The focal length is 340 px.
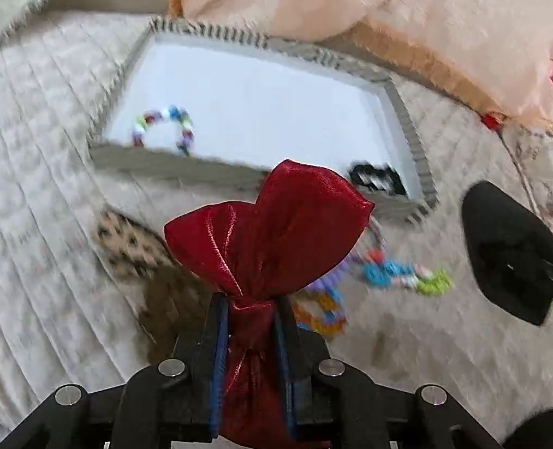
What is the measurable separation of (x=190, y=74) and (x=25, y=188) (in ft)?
0.729

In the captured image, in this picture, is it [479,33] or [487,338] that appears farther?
[479,33]

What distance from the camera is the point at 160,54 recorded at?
361 mm

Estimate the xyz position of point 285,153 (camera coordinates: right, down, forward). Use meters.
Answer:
(0.010, -0.071, 0.330)

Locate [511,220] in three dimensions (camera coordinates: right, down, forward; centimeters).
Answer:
(13.2, -0.2, 15.5)

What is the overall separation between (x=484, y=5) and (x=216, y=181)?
1.811 feet

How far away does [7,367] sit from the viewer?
158mm

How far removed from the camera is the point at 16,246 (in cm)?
20.1

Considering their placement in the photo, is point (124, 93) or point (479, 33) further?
point (479, 33)

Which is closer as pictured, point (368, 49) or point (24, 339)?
point (24, 339)

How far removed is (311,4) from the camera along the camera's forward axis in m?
0.418

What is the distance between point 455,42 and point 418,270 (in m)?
0.432

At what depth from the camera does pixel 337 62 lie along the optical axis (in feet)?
1.362

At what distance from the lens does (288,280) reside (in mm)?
114

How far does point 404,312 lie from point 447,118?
388 millimetres

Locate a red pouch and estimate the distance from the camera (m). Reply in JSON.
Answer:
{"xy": [269, 239], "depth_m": 0.118}

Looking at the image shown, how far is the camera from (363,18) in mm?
432

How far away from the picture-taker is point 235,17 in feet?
1.429
